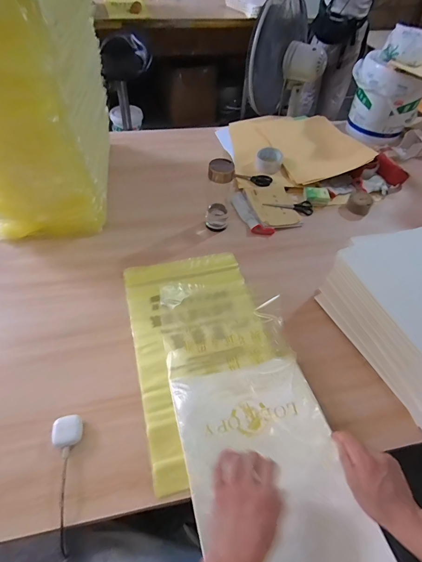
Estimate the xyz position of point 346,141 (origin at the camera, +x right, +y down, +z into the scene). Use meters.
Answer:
(0.464, -0.476, 1.098)

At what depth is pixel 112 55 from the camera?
1.670 meters

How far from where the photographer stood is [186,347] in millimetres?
674

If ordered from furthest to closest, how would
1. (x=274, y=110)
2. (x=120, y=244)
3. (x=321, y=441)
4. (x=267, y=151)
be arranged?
(x=274, y=110), (x=267, y=151), (x=120, y=244), (x=321, y=441)

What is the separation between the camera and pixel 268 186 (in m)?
1.005

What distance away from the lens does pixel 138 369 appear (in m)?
0.656

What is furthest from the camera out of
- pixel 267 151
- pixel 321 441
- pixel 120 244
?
pixel 267 151

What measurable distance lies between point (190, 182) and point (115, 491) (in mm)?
777

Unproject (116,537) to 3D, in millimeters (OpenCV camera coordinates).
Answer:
(-157, 428, 535)

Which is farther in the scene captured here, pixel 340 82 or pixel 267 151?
pixel 340 82

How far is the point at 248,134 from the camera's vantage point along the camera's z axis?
116.5cm

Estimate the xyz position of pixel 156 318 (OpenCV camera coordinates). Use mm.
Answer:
(-122, 85, 721)

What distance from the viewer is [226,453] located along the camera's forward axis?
18.27 inches

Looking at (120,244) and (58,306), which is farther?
(120,244)

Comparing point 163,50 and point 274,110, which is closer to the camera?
point 274,110

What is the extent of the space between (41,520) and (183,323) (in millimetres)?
406

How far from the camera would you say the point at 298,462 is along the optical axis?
520 millimetres

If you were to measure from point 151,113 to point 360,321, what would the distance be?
2.383m

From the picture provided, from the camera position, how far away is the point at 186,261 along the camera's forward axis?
82.3 cm

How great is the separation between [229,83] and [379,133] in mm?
1504

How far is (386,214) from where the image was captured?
40.23 inches

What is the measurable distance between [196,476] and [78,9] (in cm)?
97.6

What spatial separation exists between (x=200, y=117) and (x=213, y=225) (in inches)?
79.11
